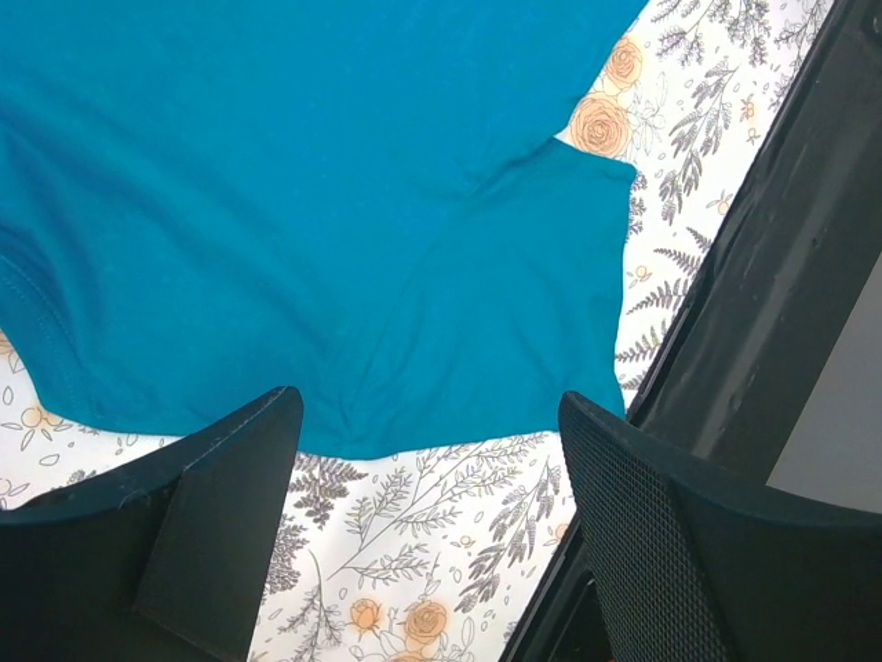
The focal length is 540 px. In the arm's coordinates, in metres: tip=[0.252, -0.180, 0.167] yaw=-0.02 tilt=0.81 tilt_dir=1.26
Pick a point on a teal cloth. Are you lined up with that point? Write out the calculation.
Teal cloth: at (323, 199)
Where the gripper would land if it went straight down: (349, 338)
Gap right in the image ~ -0.013 m
Gap up in the image ~ 0.073 m
Image right, in the arm's axes = (cos(yaw), sin(yaw)) = (cos(-0.02), sin(-0.02)) = (1.000, -0.020)
Image up, in the arm's axes = (-sin(yaw), cos(yaw)) = (0.020, 1.000)
Move = gap right * image right + gap up * image up = -0.013 * (1.000, -0.020) + 0.073 * (0.020, 1.000) = (-0.012, 0.073) m
Goal = tip + move = (0.252, -0.180) + (-0.012, 0.073) = (0.240, -0.107) m
Distance to move = sqrt((-0.012)**2 + 0.073**2) = 0.074 m
Lined up (within 0.02 m)? 0.074 >= 0.02, so no
